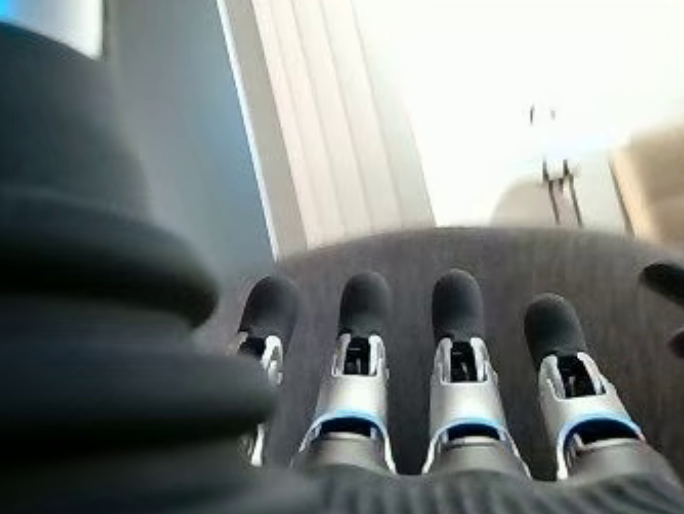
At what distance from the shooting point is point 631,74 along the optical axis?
5.949ft

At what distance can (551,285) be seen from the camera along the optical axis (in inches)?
31.33

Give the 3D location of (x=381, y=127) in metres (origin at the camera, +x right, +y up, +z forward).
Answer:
(0.098, 0.321, 1.554)

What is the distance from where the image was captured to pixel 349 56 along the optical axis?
1525mm

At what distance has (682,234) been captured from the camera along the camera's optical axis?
1884 mm

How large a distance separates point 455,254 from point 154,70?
21.07 inches

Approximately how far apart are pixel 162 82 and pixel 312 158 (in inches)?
25.09

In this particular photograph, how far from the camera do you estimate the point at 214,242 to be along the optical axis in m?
0.974

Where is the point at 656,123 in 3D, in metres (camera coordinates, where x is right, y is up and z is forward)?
(0.948, 0.400, 1.843)

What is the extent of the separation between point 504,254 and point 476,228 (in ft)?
0.197

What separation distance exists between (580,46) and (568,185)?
1.370 feet

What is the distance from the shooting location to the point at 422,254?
886mm

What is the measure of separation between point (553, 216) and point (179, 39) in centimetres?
122.8

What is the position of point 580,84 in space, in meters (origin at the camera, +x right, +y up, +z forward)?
(0.707, 0.508, 1.802)

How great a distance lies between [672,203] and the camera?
1875 mm

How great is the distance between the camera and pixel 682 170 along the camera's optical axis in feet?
6.112

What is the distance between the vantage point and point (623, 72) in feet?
5.938
